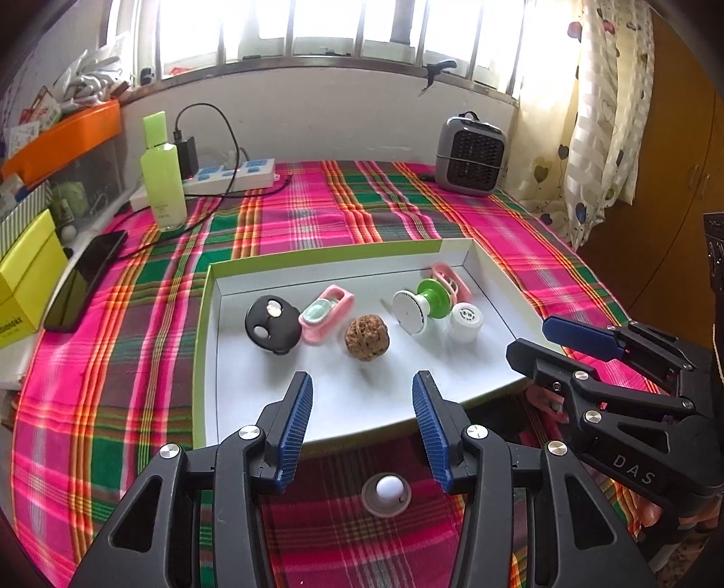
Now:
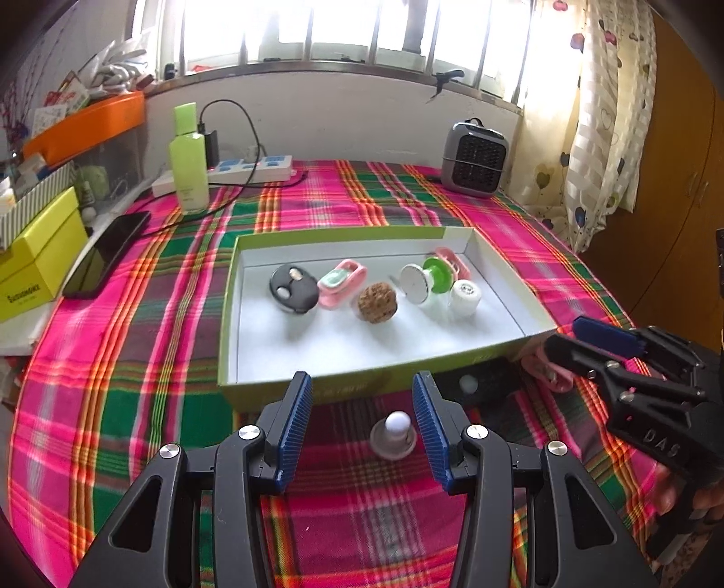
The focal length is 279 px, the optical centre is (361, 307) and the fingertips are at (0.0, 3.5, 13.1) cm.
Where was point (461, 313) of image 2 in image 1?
[461, 340]
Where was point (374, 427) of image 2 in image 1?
[366, 485]
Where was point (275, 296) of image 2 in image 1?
[251, 338]
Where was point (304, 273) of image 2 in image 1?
[285, 304]
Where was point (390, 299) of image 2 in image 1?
[380, 336]
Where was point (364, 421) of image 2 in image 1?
[355, 478]
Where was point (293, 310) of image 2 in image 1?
[272, 352]
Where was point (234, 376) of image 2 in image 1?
[213, 426]
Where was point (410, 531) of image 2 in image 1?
[406, 581]
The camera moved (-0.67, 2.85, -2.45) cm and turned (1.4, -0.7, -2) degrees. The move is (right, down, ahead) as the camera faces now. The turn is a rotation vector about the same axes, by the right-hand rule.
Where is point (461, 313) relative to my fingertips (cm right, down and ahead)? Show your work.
Match in image 1: (461, 340)
Lens distortion: small
Without the rotation = (461, 340) rotated by (-1.4, 0.7, 2) degrees = (464, 351)
Shift in y = 351 − 313 = 38 px
Pixels from centre = 351 − 307 = 44 px
Depth = (focal length × move down − pixels from centre × move ahead) / shift = (279 × 2.85 − 44 × (-2.45)) / 38 = (795.15 − (-107.8)) / 38 = 902.95 / 38 = 23.8 cm
Right of the camera ≈ 8.9 cm
Down from the camera ≈ 0.5 cm
Offset = (right, down, depth) − fingertips = (8.9, 0.5, 23.8) − (0.0, 3.5, 13.1) = (8.9, -3.0, 10.7) cm
Is that point where the fingertips would close? no
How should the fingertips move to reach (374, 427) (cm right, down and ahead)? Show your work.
Match in image 1: (366, 485)
Lens distortion: too large to triangulate
Depth by eye ≈ 14.7 cm
Right of the camera ≈ 0.7 cm
Down from the camera ≈ 6.8 cm
Offset = (right, down, depth) − fingertips = (0.7, 6.8, 14.7) − (0.0, 3.5, 13.1) = (0.7, 3.3, 1.6) cm
Is that point where the fingertips would close? no
